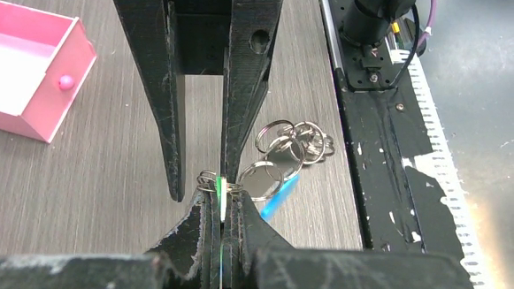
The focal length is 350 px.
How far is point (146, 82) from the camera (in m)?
0.150
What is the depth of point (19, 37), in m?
0.506
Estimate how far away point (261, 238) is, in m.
0.092
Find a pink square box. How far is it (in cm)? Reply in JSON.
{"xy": [21, 60], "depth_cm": 49.2}
